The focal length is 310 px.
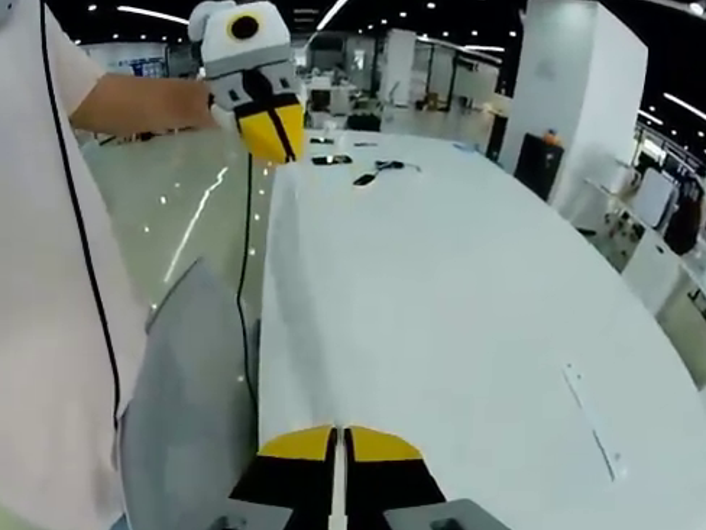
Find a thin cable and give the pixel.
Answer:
(243, 270)

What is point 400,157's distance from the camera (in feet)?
4.532

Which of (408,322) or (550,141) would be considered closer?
(408,322)

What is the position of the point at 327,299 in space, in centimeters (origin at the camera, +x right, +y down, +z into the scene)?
(-4.9, 6.7, 59.3)

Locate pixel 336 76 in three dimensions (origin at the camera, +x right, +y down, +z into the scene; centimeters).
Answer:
(-29.0, -391.7, 545.1)

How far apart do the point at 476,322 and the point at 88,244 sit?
63.3 cm

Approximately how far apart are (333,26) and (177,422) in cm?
722.9

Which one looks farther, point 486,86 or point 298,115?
point 486,86

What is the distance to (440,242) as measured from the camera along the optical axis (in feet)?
2.635

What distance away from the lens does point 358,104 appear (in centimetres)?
547.1

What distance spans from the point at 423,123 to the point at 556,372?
19.244 feet

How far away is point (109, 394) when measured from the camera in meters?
0.192

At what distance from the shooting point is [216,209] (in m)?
2.652

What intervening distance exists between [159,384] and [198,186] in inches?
130.05

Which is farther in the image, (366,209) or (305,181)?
(305,181)

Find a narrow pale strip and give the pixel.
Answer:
(593, 422)

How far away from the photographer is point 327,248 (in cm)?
72.7

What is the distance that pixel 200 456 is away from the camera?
268 millimetres

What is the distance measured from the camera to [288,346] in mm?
495
